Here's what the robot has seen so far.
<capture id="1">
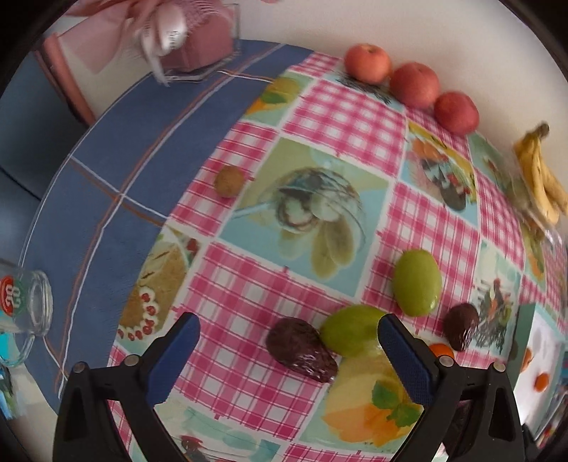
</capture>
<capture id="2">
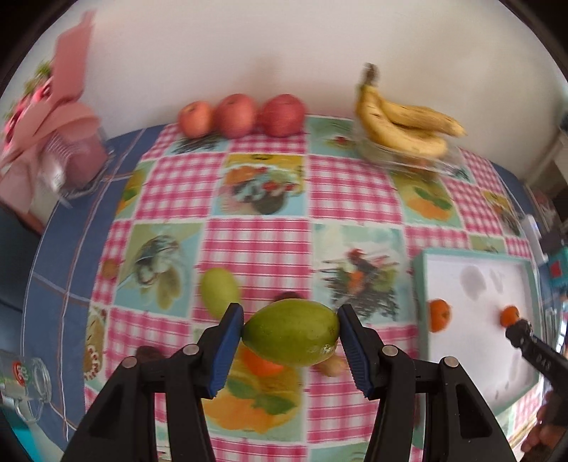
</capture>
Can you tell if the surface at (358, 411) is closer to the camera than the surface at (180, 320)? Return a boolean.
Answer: true
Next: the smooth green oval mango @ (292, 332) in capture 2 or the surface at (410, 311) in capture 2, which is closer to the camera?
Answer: the smooth green oval mango @ (292, 332) in capture 2
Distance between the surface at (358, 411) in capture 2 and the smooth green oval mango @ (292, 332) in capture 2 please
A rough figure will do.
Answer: 6 inches
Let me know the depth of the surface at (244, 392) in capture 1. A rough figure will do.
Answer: 5 inches
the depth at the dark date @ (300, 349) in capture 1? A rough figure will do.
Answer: 5 inches
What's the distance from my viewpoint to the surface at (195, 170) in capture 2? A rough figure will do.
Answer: 11 inches
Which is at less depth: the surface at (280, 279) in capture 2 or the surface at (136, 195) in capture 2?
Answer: the surface at (280, 279) in capture 2
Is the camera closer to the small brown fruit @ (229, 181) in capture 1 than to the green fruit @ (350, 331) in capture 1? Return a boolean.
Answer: false
